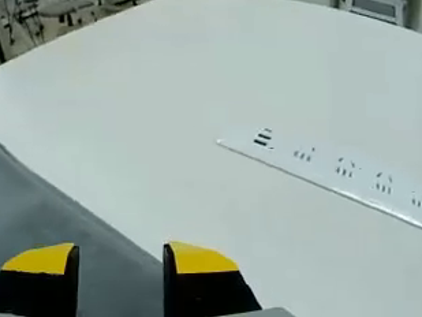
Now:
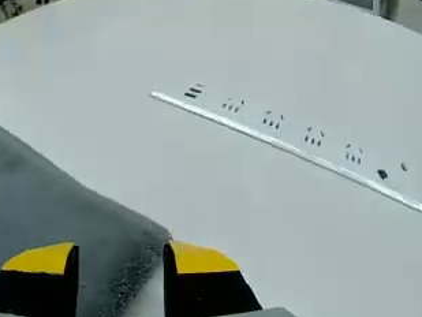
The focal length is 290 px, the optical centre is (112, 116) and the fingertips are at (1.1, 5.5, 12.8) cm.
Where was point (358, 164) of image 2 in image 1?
[419, 207]
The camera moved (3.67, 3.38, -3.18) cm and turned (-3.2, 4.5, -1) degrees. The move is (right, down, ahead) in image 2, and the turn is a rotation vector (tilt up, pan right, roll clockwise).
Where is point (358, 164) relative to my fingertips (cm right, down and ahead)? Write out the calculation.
Match in image 1: (419, 207)
Lens distortion: too large to triangulate
Depth ≈ 17.6 cm
Right of the camera ≈ 20.8 cm
Down from the camera ≈ 4.1 cm
From the fingertips = (right, down, depth) − fingertips = (20.8, 4.1, 17.6) − (1.1, 5.5, 12.8) = (19.7, -1.4, 4.8) cm
Would closing now pinch that exact spot? no
